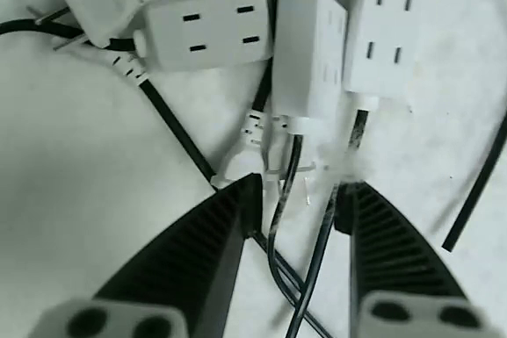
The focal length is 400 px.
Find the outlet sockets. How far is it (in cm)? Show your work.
Location: (204, 41)
Edges: (148, 40), (268, 23)
Size in pixels = √((268 - 148)² + (40 - 23)²) = 121 px
Actual size ≈ 4.9 cm
Distance = focal length · actual size / size in pixels = 400 · 4.9 / 121 = 16.2 cm
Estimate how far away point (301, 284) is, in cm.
19.9
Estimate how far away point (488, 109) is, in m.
0.20
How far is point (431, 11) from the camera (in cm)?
18.6
